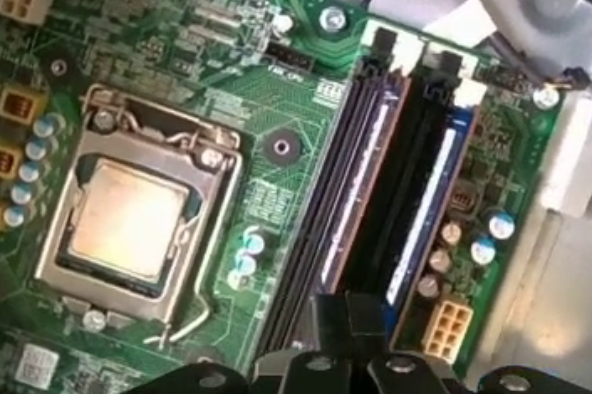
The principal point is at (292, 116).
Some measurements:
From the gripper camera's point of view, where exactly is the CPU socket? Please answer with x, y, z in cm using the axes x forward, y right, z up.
20.7, -4.5, -2.4
